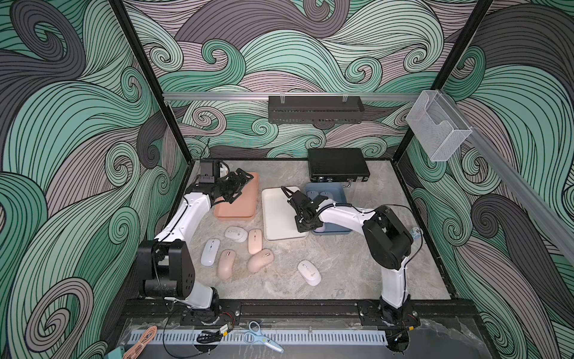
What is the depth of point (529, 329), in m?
0.601
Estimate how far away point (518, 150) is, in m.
0.626
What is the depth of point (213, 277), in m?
0.833
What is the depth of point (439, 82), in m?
0.905
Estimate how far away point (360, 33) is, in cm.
80.1
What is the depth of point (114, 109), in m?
0.731
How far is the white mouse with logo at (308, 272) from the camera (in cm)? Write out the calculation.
Actual size: about 10.7 cm
Opposite edges: (298, 262), (319, 283)
Size in pixels = sqrt((319 - 298)^2 + (283 - 262)^2) = 30 px
Focal length: about 220 px
Depth = focal length * actual size / size in pixels = 220 * 10.7 / 30 = 78.5 cm
